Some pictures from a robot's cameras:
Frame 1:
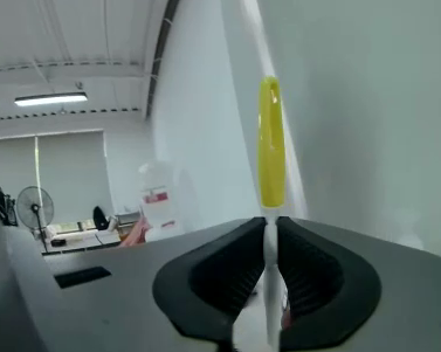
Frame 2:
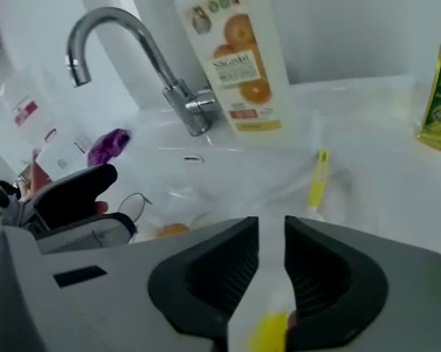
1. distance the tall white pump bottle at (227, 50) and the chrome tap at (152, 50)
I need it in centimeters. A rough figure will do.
15 centimetres
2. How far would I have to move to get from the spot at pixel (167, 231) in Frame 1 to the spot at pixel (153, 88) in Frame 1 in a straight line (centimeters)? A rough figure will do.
233 centimetres
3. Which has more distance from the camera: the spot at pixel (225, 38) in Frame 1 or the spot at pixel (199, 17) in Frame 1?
the spot at pixel (199, 17) in Frame 1
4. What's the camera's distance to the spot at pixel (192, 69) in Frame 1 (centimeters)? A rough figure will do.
91 centimetres
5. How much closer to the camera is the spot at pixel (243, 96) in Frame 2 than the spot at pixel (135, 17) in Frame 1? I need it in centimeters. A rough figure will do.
118 centimetres
